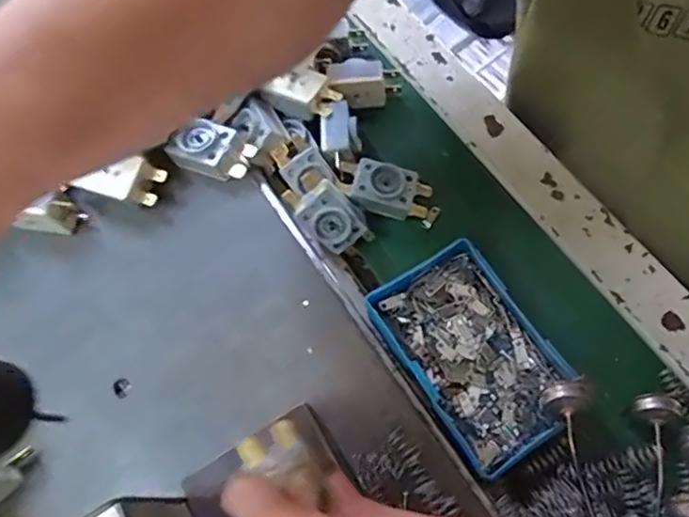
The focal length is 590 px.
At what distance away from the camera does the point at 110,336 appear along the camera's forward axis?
339 mm

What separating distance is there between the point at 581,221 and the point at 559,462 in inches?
5.65

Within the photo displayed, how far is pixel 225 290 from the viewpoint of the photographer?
33.6 centimetres

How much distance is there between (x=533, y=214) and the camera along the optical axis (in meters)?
0.36

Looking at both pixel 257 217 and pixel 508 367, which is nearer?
pixel 508 367

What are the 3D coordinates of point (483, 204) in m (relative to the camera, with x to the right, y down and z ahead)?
(0.087, -0.034, 0.362)

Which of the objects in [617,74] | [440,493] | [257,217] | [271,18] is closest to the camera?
[271,18]

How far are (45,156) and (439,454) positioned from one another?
0.21 metres

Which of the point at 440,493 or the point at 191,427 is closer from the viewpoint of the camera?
the point at 440,493

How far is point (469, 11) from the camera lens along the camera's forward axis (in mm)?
666

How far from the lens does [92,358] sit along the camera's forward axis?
33.5 cm

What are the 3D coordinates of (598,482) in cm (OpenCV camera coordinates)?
(12.8, 11.3, 28.6)

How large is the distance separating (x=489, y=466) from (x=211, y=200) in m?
0.21

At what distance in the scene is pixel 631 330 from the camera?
0.32 meters

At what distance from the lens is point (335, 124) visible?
14.77 inches

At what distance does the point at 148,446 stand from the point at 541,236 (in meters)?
0.25

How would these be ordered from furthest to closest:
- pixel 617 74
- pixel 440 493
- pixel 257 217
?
pixel 257 217 > pixel 617 74 > pixel 440 493

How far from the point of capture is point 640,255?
33.2 centimetres

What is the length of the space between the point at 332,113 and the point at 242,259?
0.368 ft

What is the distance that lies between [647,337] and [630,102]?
0.13m

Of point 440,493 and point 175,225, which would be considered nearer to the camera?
point 440,493

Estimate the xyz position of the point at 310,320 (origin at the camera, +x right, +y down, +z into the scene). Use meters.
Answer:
(-0.018, 0.033, 0.321)

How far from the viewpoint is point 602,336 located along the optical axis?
317 millimetres
